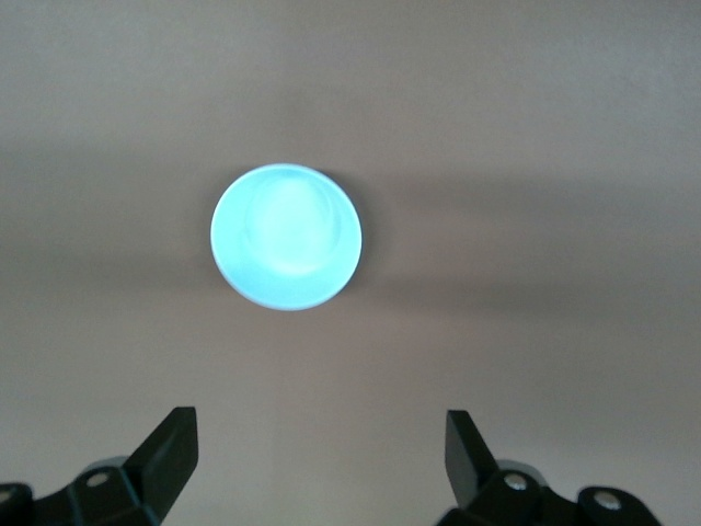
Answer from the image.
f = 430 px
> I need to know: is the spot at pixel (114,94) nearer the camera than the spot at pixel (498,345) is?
Yes
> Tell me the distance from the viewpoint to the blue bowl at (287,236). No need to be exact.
Around 38cm
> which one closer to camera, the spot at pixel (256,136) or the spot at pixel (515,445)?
The spot at pixel (256,136)
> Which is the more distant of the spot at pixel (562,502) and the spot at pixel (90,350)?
The spot at pixel (90,350)
